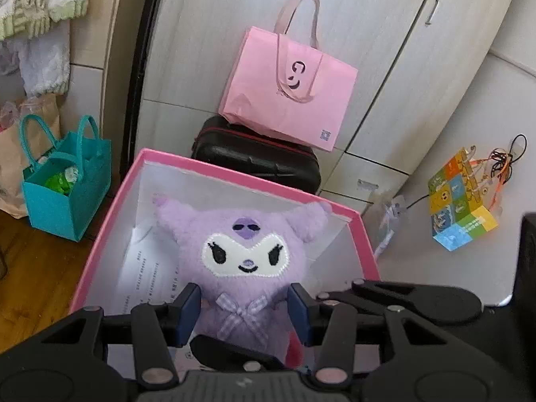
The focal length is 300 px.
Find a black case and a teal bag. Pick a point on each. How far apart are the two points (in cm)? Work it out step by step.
Black case: pixel (233, 146), depth: about 74.7 cm
Teal bag: pixel (54, 213), depth: about 69.9 cm
Difference across the image: about 52.1 cm
Depth difference = 74.7 - 69.9 = 4.8 cm
Total distance = sqrt(difference across the image^2 + depth difference^2) = sqrt(52.1^2 + 4.8^2) = 52.3 cm
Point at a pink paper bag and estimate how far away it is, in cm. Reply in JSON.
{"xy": [288, 90], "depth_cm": 70.9}
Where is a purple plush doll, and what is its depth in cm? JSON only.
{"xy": [244, 257], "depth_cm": 15.4}
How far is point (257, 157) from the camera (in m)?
0.753
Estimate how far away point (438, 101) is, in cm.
82.8
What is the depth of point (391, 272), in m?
1.081
